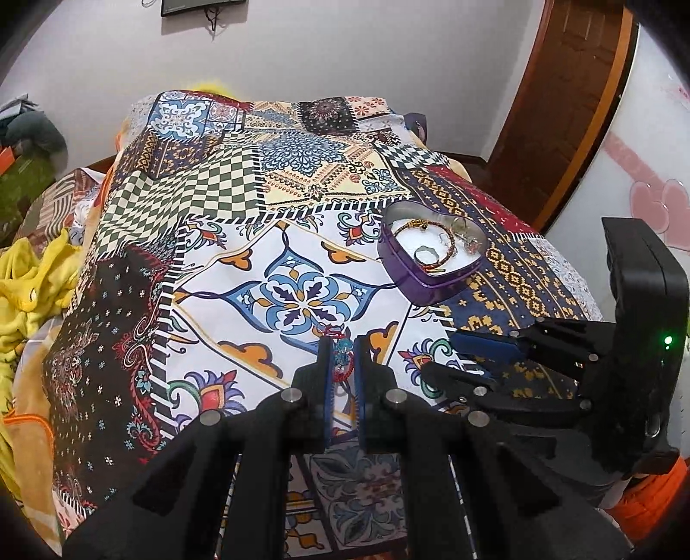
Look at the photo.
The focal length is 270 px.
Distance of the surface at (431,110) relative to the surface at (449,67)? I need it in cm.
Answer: approx. 34.8 cm
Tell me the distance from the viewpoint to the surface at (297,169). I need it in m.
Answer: approx. 0.292 m
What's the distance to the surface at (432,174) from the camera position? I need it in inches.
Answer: approx. 14.3 in
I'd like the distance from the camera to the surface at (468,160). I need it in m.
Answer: approx. 1.892 m
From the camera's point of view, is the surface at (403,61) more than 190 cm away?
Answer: no
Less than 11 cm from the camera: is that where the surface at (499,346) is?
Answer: no
